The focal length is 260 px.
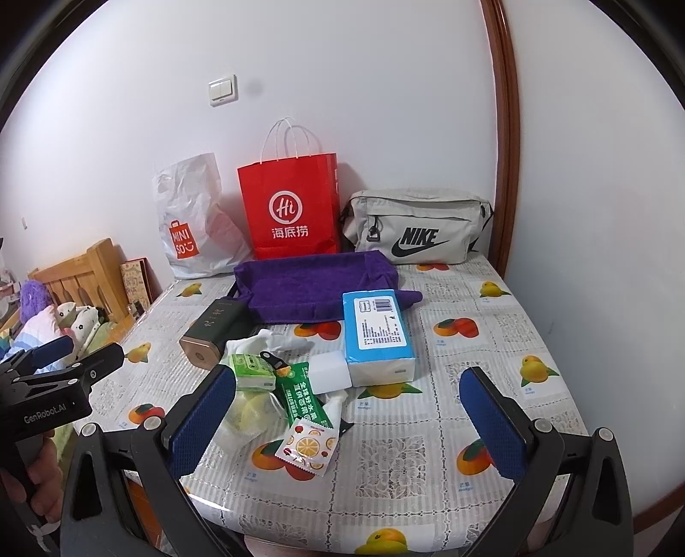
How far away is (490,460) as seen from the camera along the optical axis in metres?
0.23

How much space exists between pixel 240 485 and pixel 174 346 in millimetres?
322

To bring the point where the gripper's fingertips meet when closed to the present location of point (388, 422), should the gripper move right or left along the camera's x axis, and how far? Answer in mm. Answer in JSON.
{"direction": "right", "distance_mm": 50}

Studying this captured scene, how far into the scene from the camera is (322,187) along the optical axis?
57.9cm

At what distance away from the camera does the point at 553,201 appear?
46.2cm

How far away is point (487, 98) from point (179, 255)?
972 millimetres

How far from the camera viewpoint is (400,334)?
358mm

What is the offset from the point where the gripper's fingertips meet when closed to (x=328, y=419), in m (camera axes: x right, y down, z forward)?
(-0.026, 0.121, 0.171)

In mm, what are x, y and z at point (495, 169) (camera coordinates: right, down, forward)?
(444, -367, 640)

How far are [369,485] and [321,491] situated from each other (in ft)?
0.17

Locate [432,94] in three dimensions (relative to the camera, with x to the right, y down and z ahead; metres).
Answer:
(0.230, -0.536, 0.545)

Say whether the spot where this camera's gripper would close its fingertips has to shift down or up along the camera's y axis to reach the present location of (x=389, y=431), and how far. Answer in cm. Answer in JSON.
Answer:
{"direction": "down", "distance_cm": 13.4}

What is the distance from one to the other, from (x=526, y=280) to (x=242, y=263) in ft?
2.55

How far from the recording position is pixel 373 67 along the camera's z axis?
0.51 meters

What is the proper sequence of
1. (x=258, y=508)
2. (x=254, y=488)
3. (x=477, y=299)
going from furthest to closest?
1. (x=477, y=299)
2. (x=254, y=488)
3. (x=258, y=508)

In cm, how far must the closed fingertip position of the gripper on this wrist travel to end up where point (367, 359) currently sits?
20.4

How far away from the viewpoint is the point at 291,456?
262 millimetres

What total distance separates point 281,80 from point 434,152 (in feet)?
1.55

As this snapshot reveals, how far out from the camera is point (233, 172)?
0.67 m

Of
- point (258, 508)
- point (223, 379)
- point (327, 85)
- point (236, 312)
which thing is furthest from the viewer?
point (327, 85)

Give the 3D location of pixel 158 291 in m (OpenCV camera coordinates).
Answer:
(-0.790, 0.000, 0.894)

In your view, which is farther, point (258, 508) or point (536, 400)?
point (536, 400)

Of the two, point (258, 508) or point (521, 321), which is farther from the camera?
point (521, 321)

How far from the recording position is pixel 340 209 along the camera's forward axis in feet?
2.34

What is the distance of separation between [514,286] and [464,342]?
44.1 centimetres

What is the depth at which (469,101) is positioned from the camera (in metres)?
0.54

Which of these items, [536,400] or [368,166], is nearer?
[536,400]
